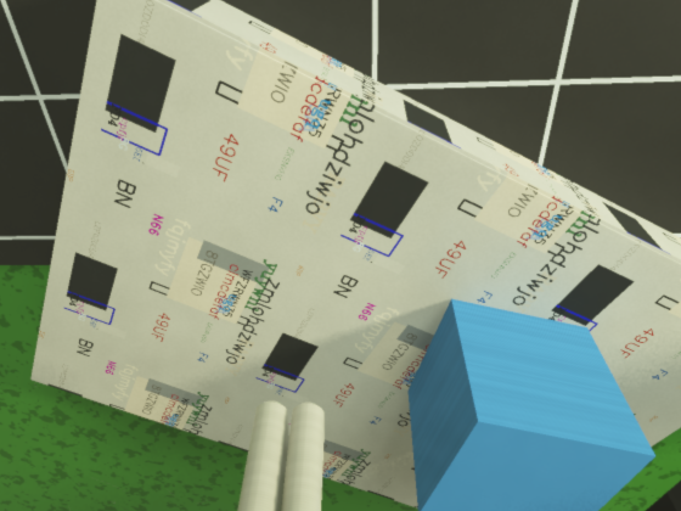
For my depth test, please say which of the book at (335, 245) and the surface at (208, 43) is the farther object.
the book at (335, 245)
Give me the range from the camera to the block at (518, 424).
roughly 12.5 centimeters
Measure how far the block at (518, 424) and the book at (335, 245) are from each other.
roughly 7.0 centimeters
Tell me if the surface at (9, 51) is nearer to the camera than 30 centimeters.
yep
